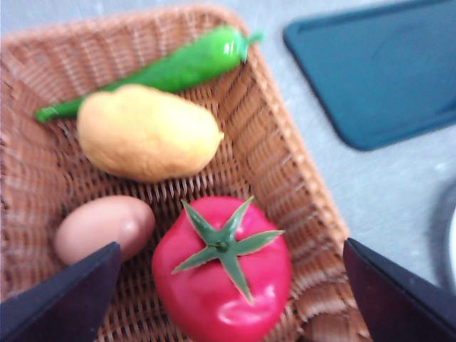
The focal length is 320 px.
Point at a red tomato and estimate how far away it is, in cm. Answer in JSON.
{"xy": [221, 278], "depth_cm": 16.0}
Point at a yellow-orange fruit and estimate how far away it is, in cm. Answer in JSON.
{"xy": [147, 132], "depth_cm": 20.4}
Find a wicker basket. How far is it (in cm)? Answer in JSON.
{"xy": [286, 164], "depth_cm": 22.0}
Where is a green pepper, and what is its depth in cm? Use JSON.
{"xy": [171, 70], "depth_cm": 24.6}
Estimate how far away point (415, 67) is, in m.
0.340
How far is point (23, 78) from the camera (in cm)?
24.0
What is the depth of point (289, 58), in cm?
33.3
